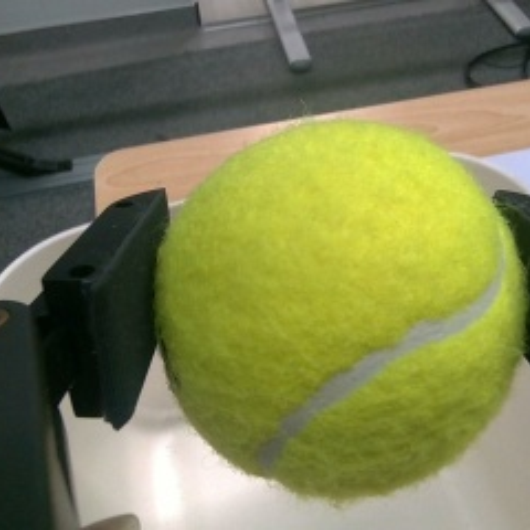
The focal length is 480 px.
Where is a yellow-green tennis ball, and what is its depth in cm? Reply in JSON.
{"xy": [341, 292], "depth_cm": 5.6}
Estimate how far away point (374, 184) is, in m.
0.060
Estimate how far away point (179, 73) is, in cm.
148.5
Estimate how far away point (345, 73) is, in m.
1.499
